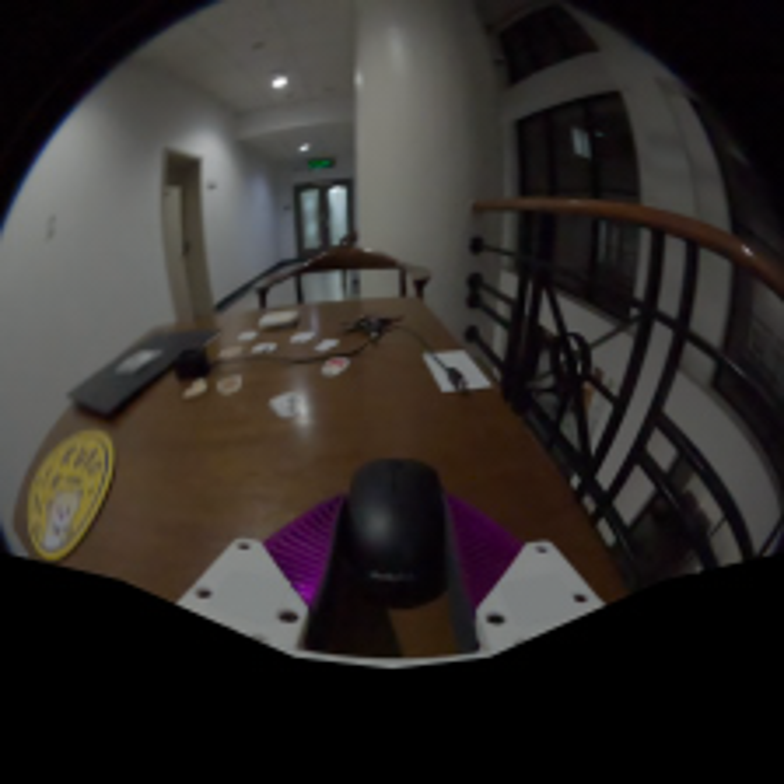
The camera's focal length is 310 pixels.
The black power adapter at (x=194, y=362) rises 1.2 in from the work surface.
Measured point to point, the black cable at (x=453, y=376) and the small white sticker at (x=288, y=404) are 7.4 in apart.
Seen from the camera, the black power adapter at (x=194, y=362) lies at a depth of 14.4 in.
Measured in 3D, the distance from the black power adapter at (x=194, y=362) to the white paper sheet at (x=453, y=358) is 14.3 in.
